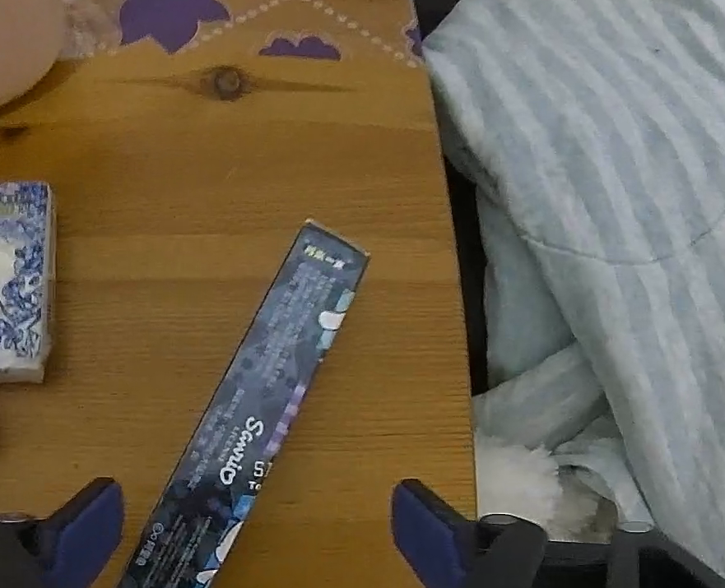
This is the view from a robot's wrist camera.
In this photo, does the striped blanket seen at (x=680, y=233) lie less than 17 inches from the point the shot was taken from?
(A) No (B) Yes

B

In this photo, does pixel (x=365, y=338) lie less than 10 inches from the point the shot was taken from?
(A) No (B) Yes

B

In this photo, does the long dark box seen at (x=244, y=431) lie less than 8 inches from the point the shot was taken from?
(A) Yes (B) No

A

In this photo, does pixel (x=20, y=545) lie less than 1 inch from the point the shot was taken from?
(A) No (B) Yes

A

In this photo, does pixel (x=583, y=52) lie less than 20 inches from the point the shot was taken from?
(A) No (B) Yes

B

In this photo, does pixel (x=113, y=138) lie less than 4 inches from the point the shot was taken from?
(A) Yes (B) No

B

